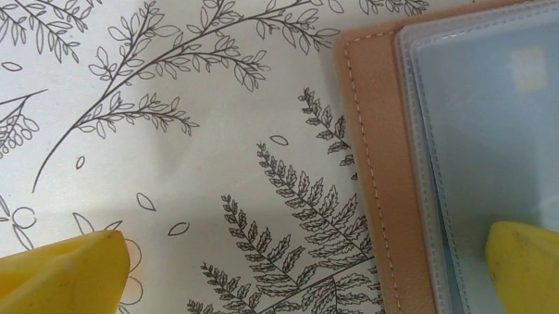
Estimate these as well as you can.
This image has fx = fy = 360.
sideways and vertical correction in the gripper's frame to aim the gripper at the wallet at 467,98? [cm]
It's 4.0 centimetres right and 3.6 centimetres up in the gripper's frame.
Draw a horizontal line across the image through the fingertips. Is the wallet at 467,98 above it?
Yes.
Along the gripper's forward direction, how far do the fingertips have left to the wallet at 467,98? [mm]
13 millimetres.
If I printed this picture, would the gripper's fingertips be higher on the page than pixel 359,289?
Yes.
